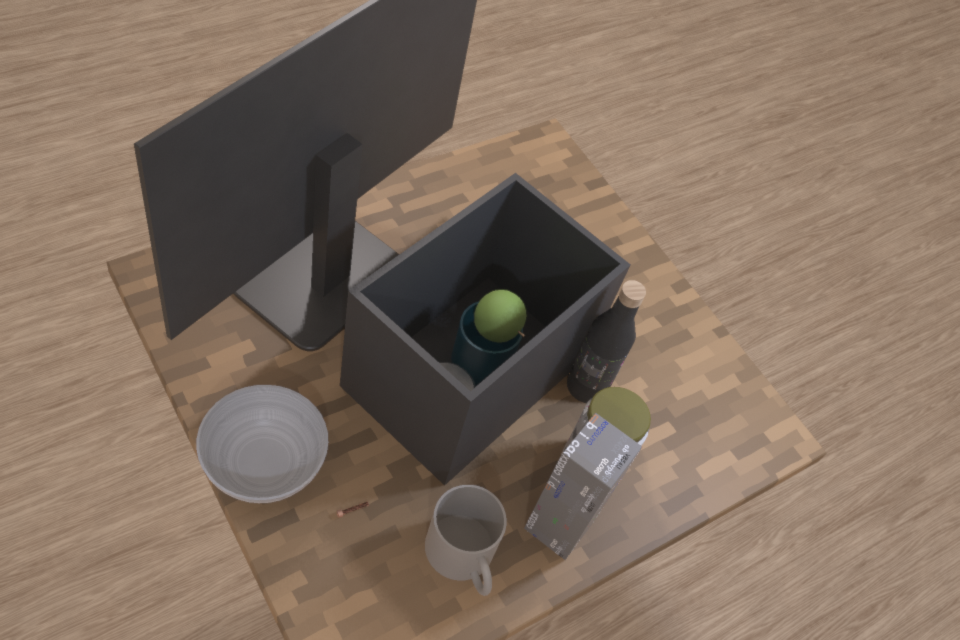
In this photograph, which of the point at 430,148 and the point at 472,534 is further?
the point at 430,148

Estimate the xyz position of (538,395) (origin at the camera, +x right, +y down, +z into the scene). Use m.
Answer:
(0.080, 0.103, 1.353)

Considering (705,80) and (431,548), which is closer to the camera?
(431,548)

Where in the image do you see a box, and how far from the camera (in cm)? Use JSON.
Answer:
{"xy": [581, 485], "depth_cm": 110.9}

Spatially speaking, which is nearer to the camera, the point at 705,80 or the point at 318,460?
the point at 318,460

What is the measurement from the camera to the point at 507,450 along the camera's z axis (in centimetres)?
132.4

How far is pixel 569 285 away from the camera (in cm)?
135.1

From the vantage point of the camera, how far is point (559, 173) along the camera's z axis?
1.632 metres

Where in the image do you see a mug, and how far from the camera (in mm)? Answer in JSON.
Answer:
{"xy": [466, 530], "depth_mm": 1246}

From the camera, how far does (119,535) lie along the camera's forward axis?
194.0 cm

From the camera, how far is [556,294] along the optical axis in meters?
1.384

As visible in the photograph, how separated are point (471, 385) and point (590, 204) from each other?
434mm

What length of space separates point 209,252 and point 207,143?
170 mm

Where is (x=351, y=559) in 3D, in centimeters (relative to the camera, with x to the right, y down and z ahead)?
(-15.7, 29.2, 120.4)

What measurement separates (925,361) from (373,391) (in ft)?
5.892

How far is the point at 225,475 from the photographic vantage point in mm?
1225

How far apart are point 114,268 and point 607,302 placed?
27.07 inches

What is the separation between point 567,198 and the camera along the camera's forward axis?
1603 mm

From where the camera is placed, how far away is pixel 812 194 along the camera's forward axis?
281.3 cm
